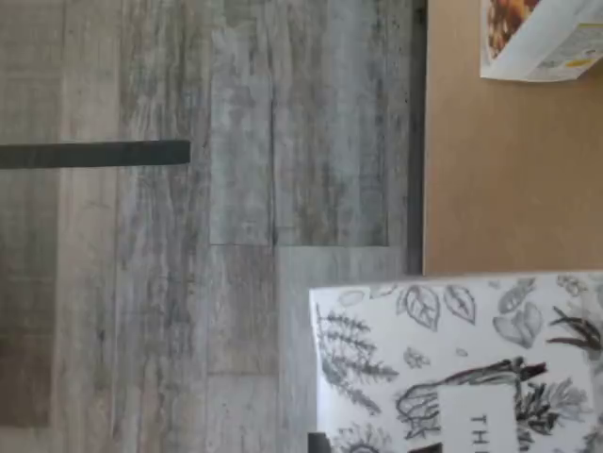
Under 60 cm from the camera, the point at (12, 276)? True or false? True
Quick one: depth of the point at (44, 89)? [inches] 18 in
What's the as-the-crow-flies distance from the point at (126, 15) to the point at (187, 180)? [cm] 14 cm
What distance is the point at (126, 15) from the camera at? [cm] 44 cm
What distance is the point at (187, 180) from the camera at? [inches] 17 in
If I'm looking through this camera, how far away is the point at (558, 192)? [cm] 34 cm
